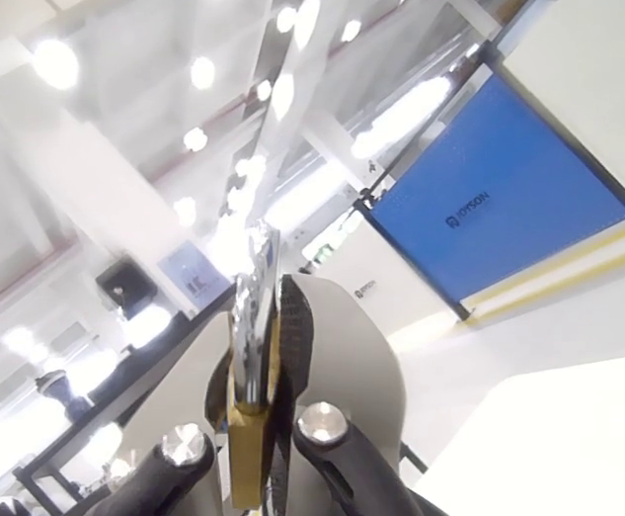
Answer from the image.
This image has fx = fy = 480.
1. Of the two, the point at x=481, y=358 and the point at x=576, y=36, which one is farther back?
the point at x=481, y=358
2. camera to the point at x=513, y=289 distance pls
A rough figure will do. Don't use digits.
three hundred six centimetres
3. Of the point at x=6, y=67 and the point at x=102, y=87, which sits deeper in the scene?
the point at x=102, y=87
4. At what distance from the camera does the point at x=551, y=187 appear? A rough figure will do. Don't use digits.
two hundred fifty centimetres
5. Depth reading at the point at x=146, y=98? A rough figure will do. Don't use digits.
three hundred sixty-one centimetres
